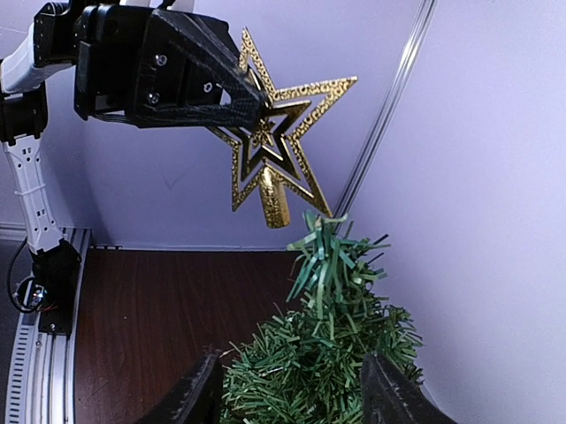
**move needed by the fingertips to reach the gold glitter star, gripper frame
Round it.**
1 cm left, 5 cm up, 7 cm forward

